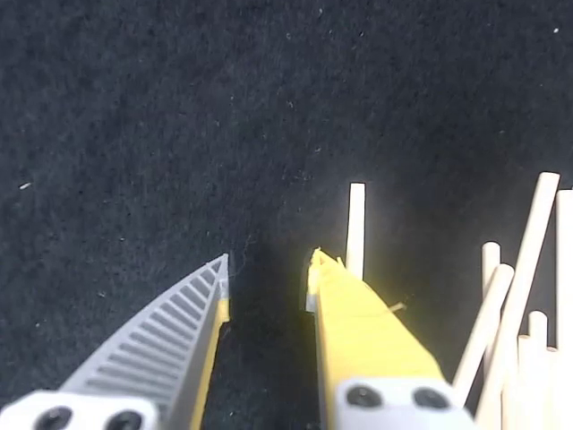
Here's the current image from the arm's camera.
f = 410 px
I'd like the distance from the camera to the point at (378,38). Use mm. 133 mm.
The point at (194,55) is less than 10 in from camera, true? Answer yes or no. Yes.
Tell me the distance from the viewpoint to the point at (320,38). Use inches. 5.2 in.
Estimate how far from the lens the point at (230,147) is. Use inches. 5.1 in.
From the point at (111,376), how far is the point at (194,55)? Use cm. 9.4 cm.
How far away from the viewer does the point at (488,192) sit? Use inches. 5.6 in.
